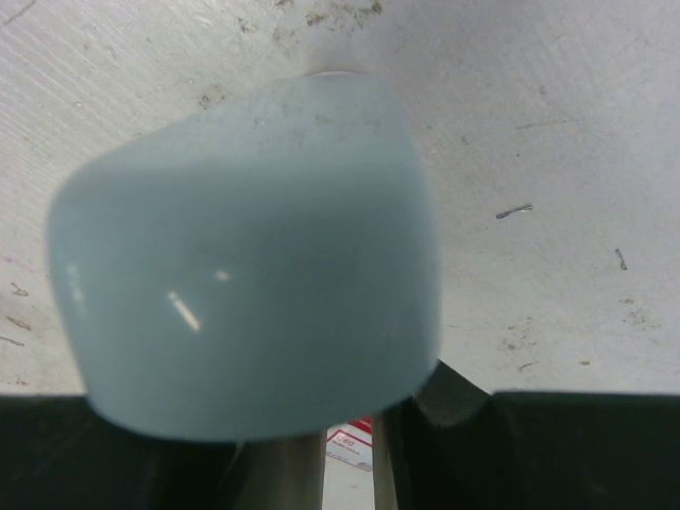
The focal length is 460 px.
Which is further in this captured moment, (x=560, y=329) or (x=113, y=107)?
(x=560, y=329)

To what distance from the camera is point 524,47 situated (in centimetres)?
12.1

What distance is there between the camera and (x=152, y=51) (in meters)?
0.127

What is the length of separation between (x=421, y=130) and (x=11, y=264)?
16.6 centimetres

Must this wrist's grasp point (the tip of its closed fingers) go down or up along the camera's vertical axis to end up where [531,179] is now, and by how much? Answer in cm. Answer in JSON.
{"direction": "up", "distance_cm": 4.3}

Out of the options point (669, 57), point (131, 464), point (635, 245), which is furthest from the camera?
point (635, 245)

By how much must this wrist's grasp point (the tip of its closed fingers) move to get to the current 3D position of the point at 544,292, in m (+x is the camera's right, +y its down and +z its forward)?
(0.081, -0.002, 0.038)

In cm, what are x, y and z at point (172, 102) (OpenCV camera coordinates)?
(-4.9, -4.5, 13.7)

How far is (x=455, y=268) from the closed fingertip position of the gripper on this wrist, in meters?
0.053

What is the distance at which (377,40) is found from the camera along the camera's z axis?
4.82 inches

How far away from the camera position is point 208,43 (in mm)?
125

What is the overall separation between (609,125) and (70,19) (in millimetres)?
154

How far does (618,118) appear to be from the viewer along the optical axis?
13.4 centimetres

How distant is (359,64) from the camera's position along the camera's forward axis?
0.127 m

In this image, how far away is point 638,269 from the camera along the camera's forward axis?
0.176 metres

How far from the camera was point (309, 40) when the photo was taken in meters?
0.123

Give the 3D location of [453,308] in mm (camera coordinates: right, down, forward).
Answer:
(48, 23, 195)

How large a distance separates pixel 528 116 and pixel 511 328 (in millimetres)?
104

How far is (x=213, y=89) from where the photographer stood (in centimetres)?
13.4

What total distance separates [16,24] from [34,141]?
1.43 inches

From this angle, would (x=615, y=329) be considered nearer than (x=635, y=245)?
No

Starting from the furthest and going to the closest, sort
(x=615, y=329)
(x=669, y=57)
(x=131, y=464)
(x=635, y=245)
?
1. (x=615, y=329)
2. (x=635, y=245)
3. (x=669, y=57)
4. (x=131, y=464)

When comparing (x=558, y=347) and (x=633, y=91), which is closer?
(x=633, y=91)

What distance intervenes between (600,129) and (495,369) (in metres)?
0.130

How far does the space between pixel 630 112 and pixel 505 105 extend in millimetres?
38

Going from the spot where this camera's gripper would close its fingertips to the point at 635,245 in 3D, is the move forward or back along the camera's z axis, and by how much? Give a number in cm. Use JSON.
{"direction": "forward", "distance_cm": 1.9}

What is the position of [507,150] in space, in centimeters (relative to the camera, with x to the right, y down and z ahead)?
(5.3, -3.3, 14.3)
